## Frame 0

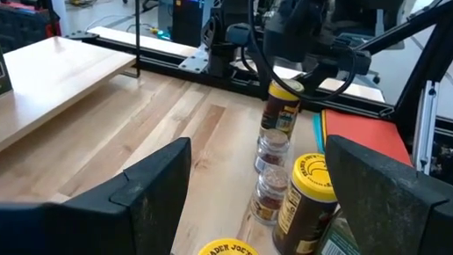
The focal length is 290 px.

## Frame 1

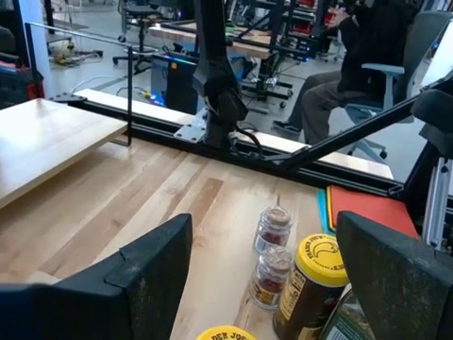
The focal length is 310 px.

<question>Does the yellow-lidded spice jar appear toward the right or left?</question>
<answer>right</answer>
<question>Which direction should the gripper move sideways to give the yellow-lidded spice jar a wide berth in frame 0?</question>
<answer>left</answer>
